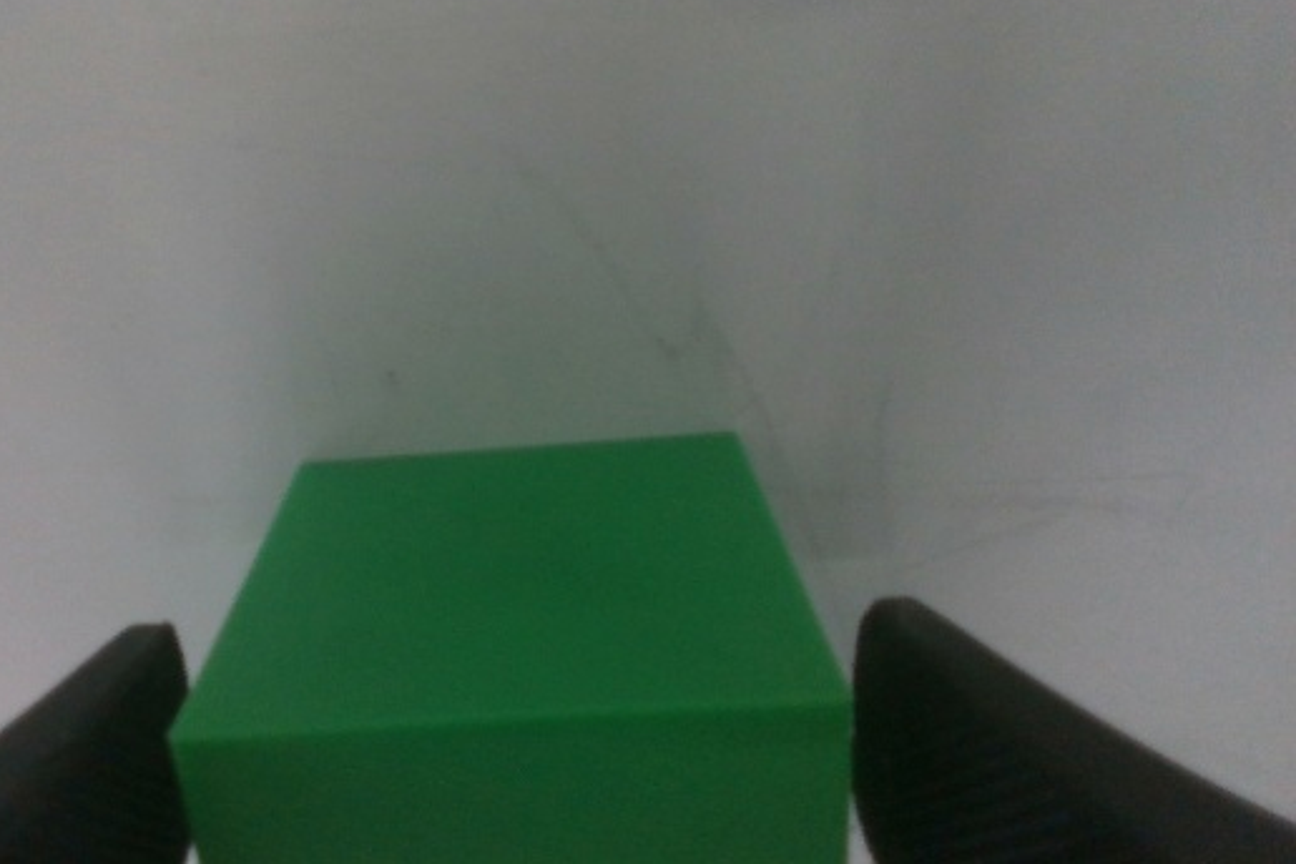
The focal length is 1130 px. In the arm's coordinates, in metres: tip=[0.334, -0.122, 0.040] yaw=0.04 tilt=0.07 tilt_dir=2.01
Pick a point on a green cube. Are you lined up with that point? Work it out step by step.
Green cube: pixel (523, 639)
Spot straight below the gripper: (540, 690)
Error right in the picture ≈ -0.001 m
Error up in the picture ≈ 0.014 m
Picture right, in the arm's axes = (cos(yaw), sin(yaw)) = (cos(0.04), sin(0.04)) = (0.999, 0.040)
Picture up, in the arm's axes = (-sin(yaw), cos(yaw)) = (-0.040, 0.999)
Move = error right × picture right + error up × picture up = -0.001 × (0.999, 0.040) + 0.014 × (-0.040, 0.999) = (-0.002, 0.014) m
Target = tip + move = (0.334, -0.122) + (-0.002, 0.014) = (0.332, -0.108) m
Length of the move = √((-0.002)² + 0.014²) = 0.014 m
Lined up (within 0.02 m)? 0.014 < 0.02, so yes
